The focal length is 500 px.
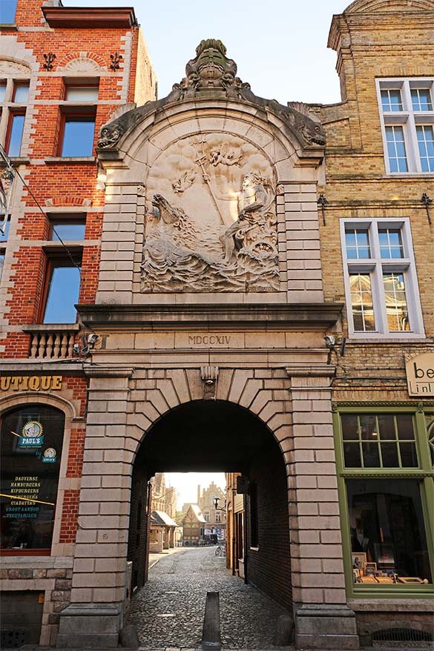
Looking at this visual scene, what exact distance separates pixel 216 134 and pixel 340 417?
720 centimetres

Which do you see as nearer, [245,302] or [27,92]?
[245,302]

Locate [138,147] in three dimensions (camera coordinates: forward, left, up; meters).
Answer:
(11.73, 1.85, 4.20)

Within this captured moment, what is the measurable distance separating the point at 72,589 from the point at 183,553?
32958 mm

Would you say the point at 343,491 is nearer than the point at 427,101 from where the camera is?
Yes

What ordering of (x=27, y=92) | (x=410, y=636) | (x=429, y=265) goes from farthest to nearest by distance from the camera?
(x=27, y=92) > (x=429, y=265) > (x=410, y=636)

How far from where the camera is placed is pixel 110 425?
971 cm

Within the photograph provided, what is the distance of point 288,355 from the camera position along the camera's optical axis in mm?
10062

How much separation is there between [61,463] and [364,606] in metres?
6.13

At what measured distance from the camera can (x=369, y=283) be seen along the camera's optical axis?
11.2m

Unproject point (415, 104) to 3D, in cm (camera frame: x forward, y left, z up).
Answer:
(1230, -489, 547)

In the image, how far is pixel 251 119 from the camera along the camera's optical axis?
12.0m

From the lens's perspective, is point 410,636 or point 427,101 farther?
point 427,101

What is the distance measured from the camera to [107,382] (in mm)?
9969

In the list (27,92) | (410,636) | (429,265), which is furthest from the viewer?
(27,92)

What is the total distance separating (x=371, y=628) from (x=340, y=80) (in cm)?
1253

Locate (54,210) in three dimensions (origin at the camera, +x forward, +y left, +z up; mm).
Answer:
(11570, 3777, 2682)

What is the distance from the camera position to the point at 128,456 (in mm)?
9562

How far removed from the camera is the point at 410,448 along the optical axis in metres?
9.76

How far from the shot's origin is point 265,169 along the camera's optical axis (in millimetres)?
11695

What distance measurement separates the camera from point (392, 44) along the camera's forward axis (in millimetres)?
12633

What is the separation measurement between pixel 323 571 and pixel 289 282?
5.56 meters

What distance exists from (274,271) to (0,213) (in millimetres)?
6313
